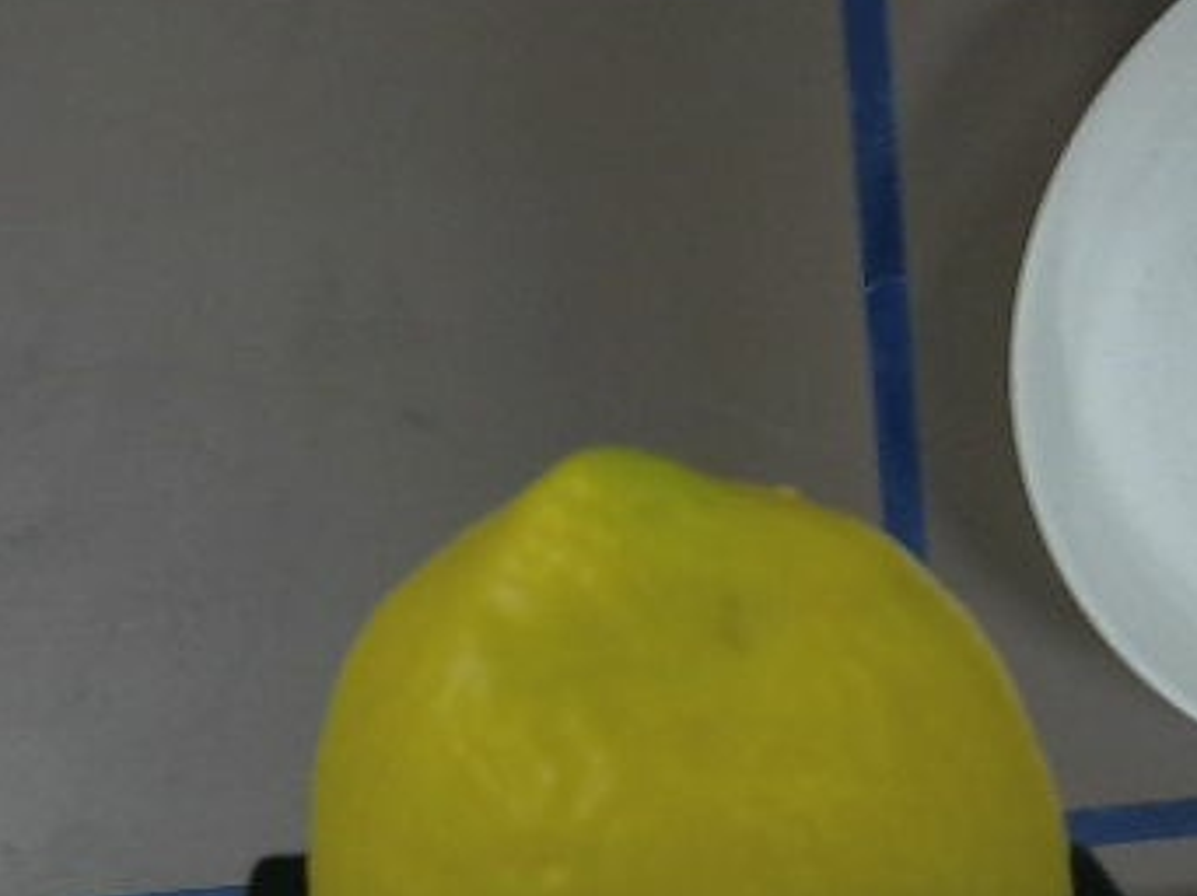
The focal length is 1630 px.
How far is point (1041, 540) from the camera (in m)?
0.377
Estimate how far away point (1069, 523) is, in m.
0.354
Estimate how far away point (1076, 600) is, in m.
0.380
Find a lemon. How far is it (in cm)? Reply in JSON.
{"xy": [694, 866], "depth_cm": 13.1}
